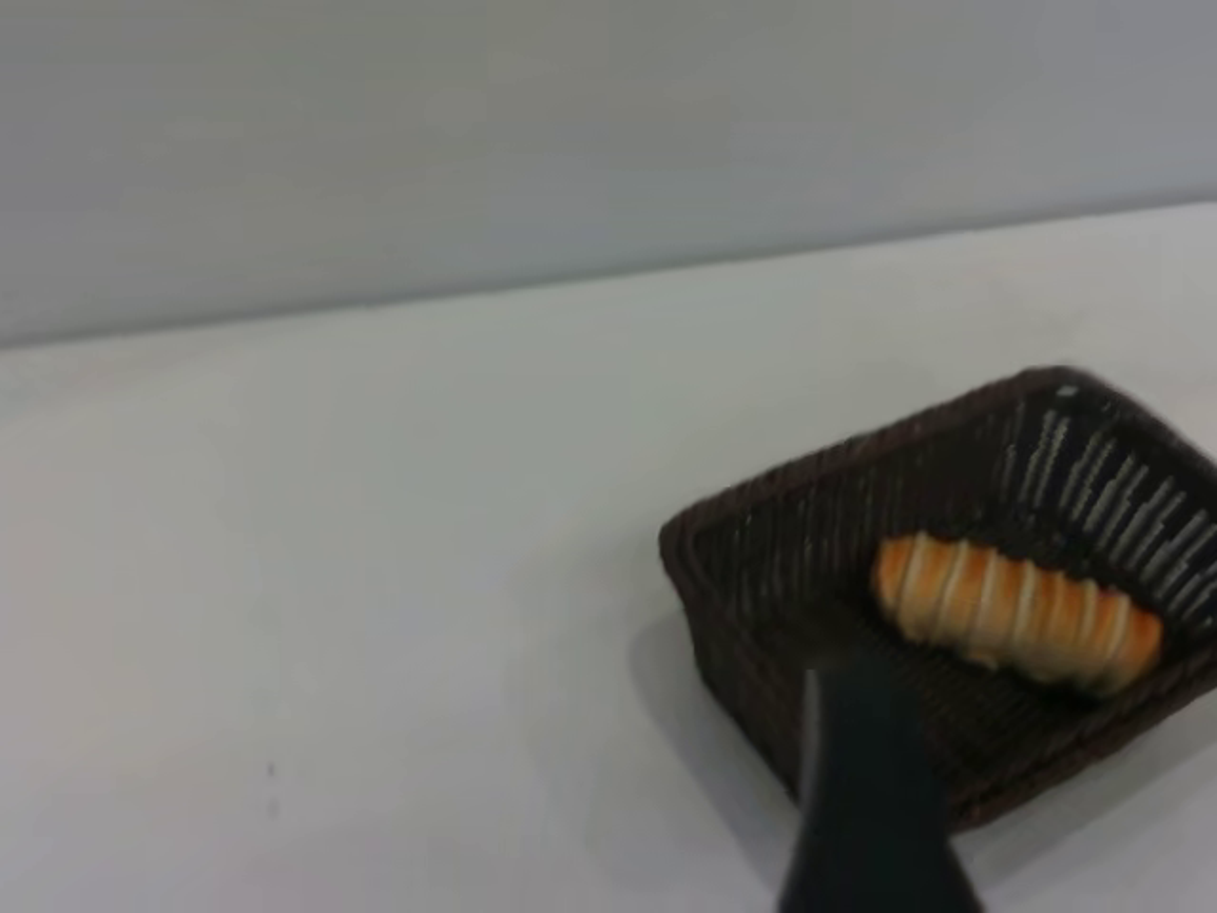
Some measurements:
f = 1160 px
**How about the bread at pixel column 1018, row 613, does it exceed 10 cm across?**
nope

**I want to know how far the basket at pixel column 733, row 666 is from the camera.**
about 54.4 cm

